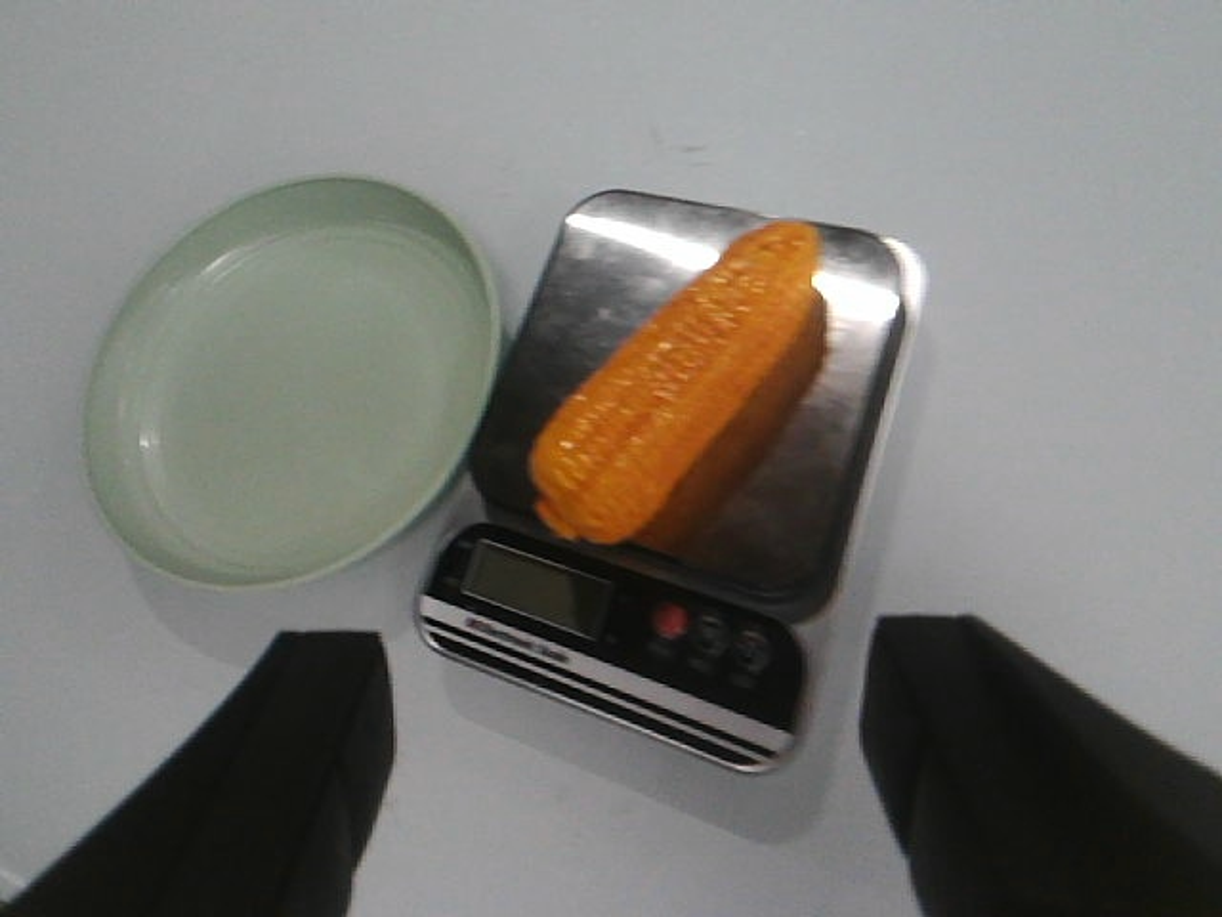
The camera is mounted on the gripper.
the corn @ (646, 447) length estimate: 11.8 cm
the corn @ (646, 447)_width: 6.1 cm
farther object (the scale @ (676, 644) | the plate @ (294, 371)): the plate
